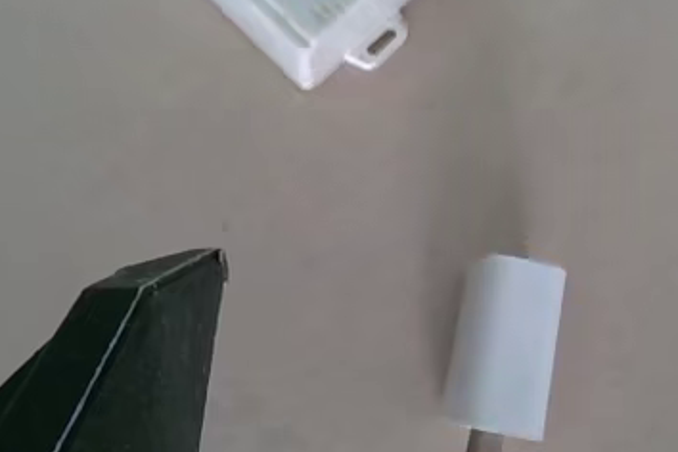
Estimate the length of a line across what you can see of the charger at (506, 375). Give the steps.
Real size ≈ 3.0 cm
Opposite edges: (448, 366), (551, 382)
Size in pixels = √((551 − 448)² + (382 − 366)²) = 104 px
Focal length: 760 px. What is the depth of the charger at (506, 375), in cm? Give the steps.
Distance from the camera = focal length × real size / size in pixels = 760 × 3.0 / 104 = 21.9 cm
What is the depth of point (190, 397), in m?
0.090
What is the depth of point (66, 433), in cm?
6.0
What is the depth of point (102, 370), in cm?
6.6
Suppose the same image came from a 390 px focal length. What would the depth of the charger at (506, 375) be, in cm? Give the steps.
Distance from the camera = focal length × real size / size in pixels = 390 × 3.0 / 104 = 11.2 cm
